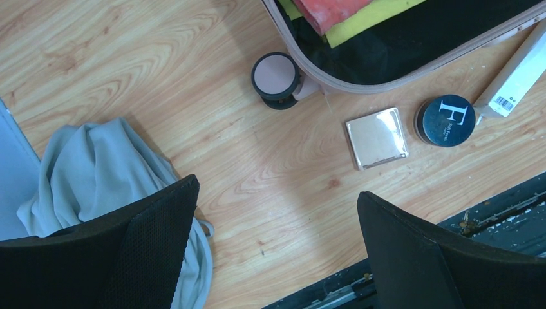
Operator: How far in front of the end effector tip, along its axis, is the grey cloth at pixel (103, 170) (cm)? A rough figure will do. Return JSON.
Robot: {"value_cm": 11}
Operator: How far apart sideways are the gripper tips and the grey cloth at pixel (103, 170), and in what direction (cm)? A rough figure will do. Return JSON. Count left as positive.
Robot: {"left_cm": 21}
